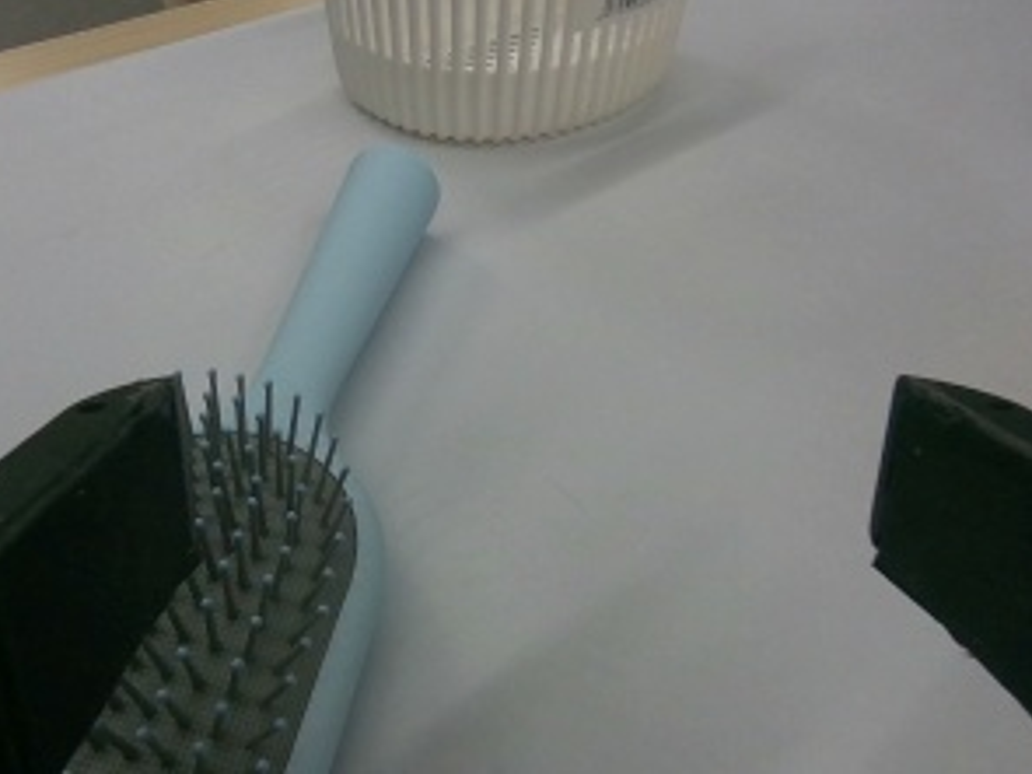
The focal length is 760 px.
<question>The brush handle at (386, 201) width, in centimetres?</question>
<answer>2.4 centimetres, roughly.</answer>
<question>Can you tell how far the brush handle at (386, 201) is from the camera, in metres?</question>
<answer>Somewhere near 0.233 metres.</answer>
